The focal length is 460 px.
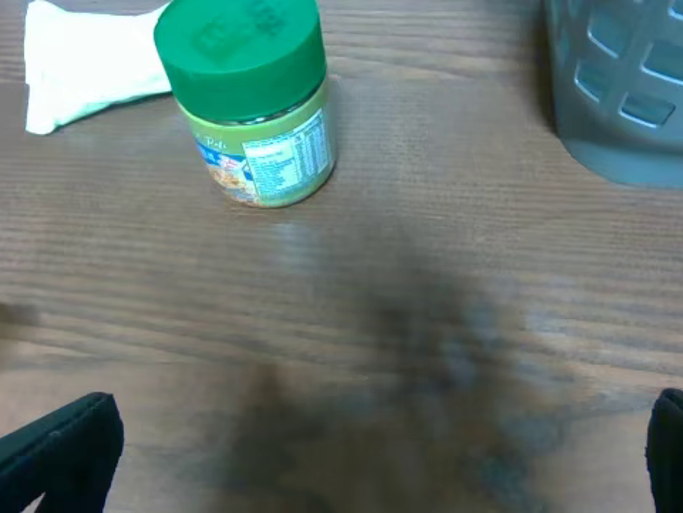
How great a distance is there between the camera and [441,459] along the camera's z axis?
171 mm

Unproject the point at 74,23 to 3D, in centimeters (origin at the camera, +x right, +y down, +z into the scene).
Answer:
(-15.9, -13.9, 27.3)

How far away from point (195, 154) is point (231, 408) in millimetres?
145

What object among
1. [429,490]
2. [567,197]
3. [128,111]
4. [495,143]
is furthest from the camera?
[128,111]

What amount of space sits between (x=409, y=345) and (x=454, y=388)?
0.98 inches

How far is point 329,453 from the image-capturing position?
17.4 cm

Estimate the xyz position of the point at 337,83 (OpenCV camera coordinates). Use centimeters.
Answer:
(-0.2, -10.6, 28.3)

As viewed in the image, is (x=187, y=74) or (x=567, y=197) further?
(x=567, y=197)

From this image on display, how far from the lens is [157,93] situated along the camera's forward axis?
0.926ft

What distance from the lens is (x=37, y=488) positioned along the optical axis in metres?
0.070

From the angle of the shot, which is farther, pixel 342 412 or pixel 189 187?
pixel 189 187

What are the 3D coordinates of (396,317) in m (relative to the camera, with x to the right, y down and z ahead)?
(0.024, 0.026, 0.202)

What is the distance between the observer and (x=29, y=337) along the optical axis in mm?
208

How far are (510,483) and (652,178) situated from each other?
0.159 m

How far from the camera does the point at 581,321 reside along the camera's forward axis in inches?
7.67

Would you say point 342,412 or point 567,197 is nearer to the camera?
point 342,412

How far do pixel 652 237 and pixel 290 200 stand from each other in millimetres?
172

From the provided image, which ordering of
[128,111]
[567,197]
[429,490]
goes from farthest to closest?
[128,111] → [567,197] → [429,490]

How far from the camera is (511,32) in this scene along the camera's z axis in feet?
0.978

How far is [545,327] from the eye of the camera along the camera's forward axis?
194mm

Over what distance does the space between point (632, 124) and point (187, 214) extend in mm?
208

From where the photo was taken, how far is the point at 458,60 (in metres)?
0.287

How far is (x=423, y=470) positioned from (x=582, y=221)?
0.453 feet
